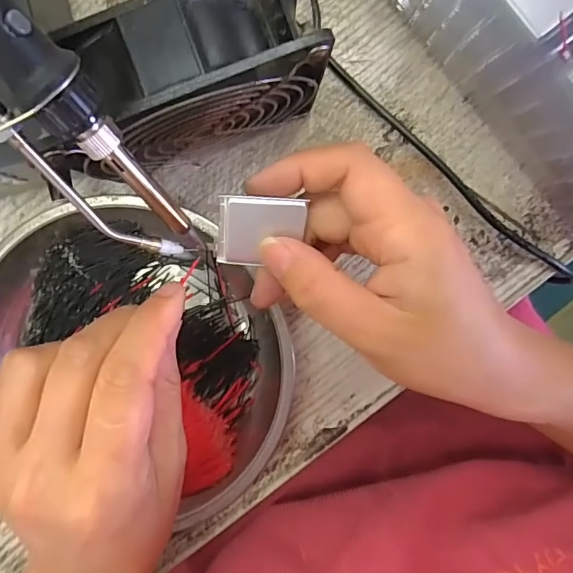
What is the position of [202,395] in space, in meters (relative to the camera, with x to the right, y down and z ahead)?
(-0.054, 0.065, 0.303)

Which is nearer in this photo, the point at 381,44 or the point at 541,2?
the point at 541,2

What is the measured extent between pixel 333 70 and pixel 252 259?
153mm

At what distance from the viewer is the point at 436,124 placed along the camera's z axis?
0.290m

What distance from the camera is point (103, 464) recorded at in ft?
0.512

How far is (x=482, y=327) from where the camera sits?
0.627ft

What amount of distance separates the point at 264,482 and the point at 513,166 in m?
0.246

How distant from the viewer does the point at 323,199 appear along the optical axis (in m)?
0.189

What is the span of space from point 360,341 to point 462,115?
181 millimetres

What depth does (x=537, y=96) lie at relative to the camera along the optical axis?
0.256 meters

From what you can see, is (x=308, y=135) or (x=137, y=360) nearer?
(x=137, y=360)

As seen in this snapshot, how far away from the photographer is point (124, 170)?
15.5 centimetres

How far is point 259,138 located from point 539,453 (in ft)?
0.845

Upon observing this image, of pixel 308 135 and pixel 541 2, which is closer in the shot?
pixel 541 2

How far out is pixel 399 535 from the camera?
261 millimetres

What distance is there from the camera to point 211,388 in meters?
0.306

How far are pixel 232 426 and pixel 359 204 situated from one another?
0.592 feet

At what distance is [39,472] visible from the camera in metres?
0.155

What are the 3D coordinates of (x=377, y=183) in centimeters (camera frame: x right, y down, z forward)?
(3.0, -3.6, 16.7)

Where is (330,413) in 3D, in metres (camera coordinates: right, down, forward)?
(0.025, 0.077, 0.312)

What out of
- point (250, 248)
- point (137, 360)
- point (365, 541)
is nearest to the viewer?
point (137, 360)

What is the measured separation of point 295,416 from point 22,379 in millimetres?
184

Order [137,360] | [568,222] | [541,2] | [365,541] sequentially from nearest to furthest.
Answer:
[137,360] < [541,2] < [365,541] < [568,222]
